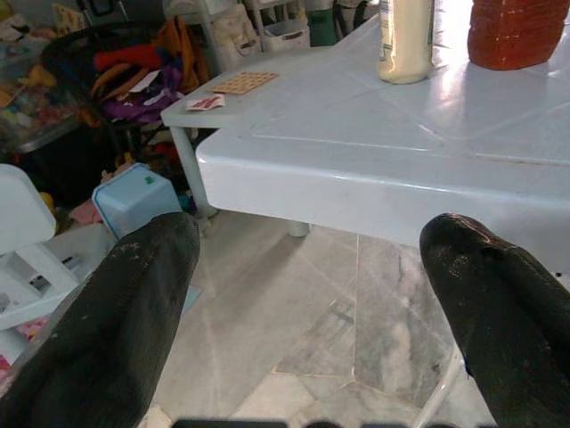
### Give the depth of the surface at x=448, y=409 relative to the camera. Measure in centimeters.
78.6 centimeters.

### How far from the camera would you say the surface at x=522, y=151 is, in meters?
0.195 meters.

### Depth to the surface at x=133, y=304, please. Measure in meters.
0.063 meters.

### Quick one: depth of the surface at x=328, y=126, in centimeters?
26.3 centimeters.

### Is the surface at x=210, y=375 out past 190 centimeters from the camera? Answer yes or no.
No.

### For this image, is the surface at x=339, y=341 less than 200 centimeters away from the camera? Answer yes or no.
Yes.

